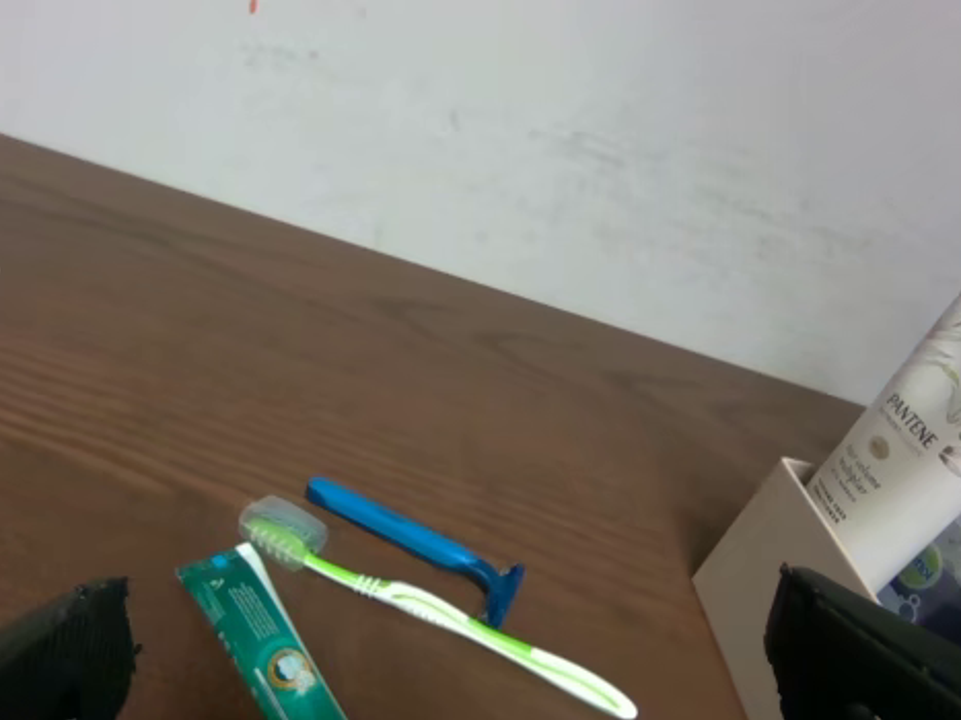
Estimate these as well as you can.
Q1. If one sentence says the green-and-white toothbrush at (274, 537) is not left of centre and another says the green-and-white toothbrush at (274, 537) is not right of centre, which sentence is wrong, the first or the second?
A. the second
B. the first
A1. B

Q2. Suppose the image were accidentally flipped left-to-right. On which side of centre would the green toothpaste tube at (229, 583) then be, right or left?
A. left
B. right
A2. B

